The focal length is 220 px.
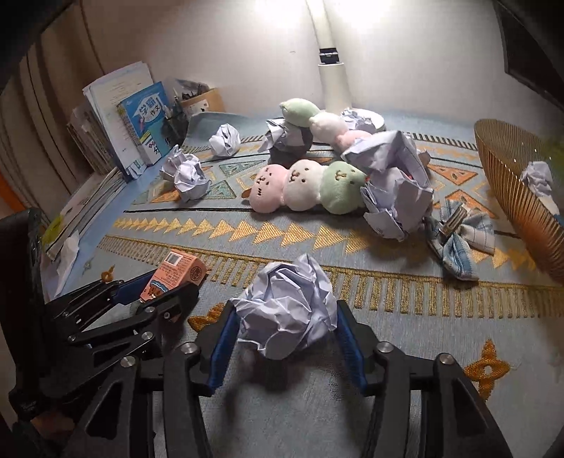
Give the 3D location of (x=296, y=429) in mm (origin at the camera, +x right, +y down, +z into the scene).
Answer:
(7, 100, 89)

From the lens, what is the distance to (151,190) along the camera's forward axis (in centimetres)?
34.3

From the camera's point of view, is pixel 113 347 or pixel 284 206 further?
pixel 284 206

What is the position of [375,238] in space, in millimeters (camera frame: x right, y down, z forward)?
(71, -9, 161)

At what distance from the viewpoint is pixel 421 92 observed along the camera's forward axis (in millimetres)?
267

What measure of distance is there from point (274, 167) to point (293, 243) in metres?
0.081

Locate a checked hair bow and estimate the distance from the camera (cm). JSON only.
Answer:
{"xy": [458, 240], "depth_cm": 12.4}

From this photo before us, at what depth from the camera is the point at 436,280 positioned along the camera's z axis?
124 mm

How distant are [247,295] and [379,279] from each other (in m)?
0.088

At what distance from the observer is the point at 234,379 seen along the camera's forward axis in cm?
11.6

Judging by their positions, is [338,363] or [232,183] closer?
[338,363]

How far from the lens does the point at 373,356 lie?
7.0 cm

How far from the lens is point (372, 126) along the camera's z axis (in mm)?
213

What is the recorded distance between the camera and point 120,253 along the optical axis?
0.783 ft

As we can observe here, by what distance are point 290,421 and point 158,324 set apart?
0.312 ft

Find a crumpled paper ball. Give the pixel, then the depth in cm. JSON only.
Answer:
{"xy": [287, 313], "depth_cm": 9.8}

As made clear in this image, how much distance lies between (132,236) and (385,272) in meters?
0.312

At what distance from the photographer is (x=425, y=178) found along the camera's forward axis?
0.409 ft

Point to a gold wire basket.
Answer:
(510, 183)

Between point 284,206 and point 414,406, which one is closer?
point 414,406
